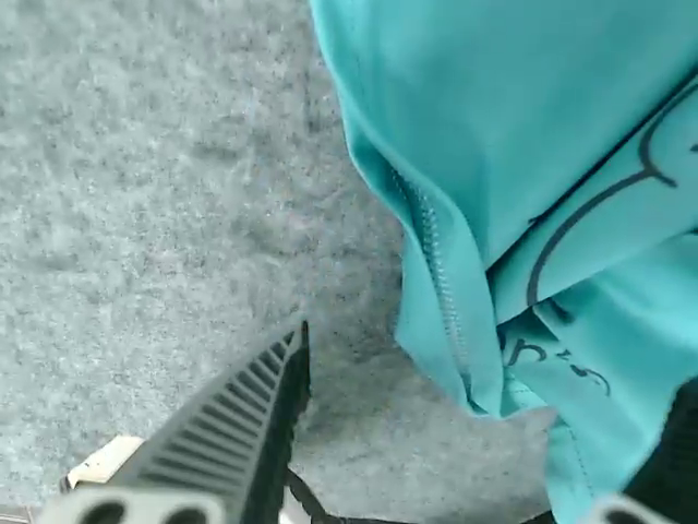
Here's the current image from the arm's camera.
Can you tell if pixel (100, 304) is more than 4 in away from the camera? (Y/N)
Y
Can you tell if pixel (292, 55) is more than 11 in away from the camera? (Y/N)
N
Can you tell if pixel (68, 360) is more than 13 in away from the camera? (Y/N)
N
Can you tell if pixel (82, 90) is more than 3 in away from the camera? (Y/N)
Y
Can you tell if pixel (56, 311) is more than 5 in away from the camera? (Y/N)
Y
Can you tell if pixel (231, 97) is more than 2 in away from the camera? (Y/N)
Y
